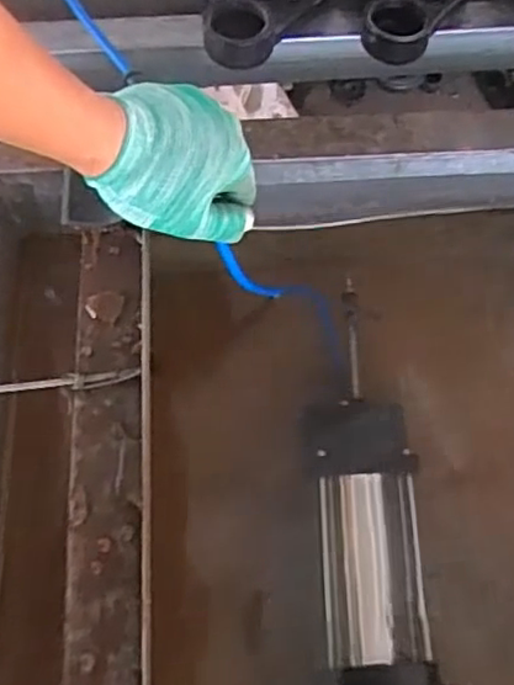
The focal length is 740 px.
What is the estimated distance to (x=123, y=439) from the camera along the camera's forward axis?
1.592 feet

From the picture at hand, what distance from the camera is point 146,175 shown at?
46.4 cm

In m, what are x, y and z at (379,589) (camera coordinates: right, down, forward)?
(0.094, 0.183, 0.584)

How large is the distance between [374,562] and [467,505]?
3.40 inches

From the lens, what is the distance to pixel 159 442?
64.3 centimetres

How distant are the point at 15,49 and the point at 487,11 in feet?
1.404

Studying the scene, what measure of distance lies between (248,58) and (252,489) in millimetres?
344

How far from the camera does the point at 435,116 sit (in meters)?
0.569

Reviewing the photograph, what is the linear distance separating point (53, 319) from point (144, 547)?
26.3cm

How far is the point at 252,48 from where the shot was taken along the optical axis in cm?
55.5

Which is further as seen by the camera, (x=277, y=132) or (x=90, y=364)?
(x=277, y=132)

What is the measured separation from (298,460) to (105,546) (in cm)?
19.5

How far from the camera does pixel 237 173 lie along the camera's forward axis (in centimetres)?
48.2

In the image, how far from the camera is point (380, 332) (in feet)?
2.096

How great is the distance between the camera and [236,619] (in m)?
0.602

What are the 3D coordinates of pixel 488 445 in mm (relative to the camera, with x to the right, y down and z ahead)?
(186, 82, 593)

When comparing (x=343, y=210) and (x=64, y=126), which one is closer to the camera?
(x=64, y=126)

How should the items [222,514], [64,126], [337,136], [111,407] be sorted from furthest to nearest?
[222,514], [337,136], [111,407], [64,126]

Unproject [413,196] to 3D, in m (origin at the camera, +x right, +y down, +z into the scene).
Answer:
(0.134, -0.124, 0.613)

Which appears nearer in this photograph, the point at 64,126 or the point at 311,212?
the point at 64,126

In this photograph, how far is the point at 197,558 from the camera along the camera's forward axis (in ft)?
2.028

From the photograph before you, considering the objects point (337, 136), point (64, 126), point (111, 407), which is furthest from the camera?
point (337, 136)

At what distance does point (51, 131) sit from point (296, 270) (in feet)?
1.099
